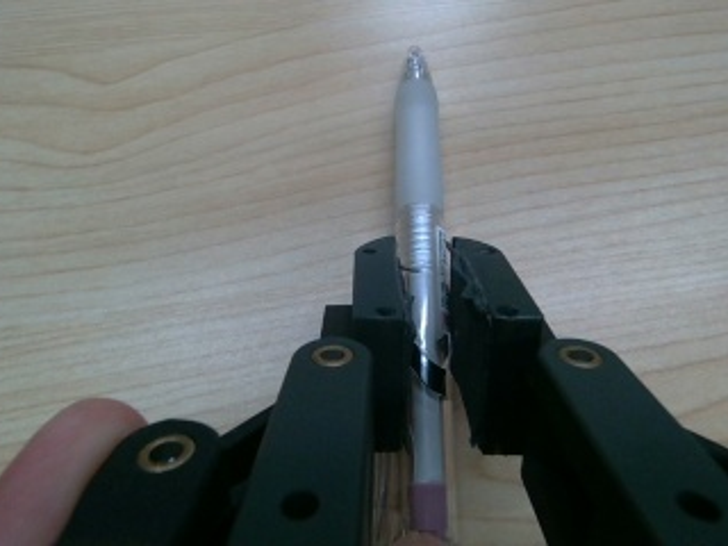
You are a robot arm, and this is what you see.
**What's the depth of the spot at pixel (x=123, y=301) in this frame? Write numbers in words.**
twelve centimetres

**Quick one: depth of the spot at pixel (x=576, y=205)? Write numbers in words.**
twelve centimetres

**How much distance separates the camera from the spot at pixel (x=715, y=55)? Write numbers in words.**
fourteen centimetres

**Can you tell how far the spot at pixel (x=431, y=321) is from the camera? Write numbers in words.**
nine centimetres

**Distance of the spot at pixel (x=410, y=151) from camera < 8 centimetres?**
nope

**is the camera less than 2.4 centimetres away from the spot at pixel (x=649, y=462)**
nope

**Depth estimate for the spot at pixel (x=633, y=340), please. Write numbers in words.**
eleven centimetres

